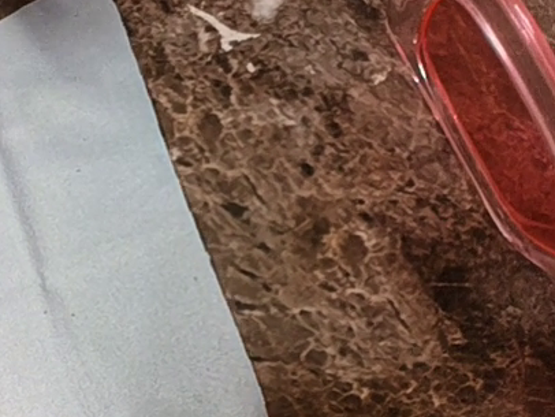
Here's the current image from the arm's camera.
Estimate, in the real 3D scene, the distance from the cloth near [10, 298] to the translucent red-pink sunglasses near [514, 134].
1. 12.4 cm
2. 21.8 cm
3. 4.0 cm
4. 7.1 cm
Answer: 1
Along the viewing direction, how far away is the cloth near [10, 298]?
1. 14.3 cm
2. 9.6 cm
3. 6.5 cm
4. 4.3 cm
Answer: 2
Camera distance of the translucent red-pink sunglasses near [514, 134]?
1. 9.9 cm
2. 6.9 cm
Answer: 1
Let me know whether pixel [462, 192] is farther from the camera than 4 cm.
1. Yes
2. No
Answer: 1
Distance between pixel [521, 352] and pixel [3, 390] please
1. 12.4 cm
2. 7.1 cm
Answer: 1
What's the z-distance of pixel [475, 383] from the camera?
1. 2.2 cm
2. 1.1 cm
3. 9.5 cm
4. 4.6 cm
Answer: 3
What's the depth of pixel [3, 390] in this frame?
1. 15.4 cm
2. 40.8 cm
3. 25.1 cm
4. 9.4 cm
Answer: 4
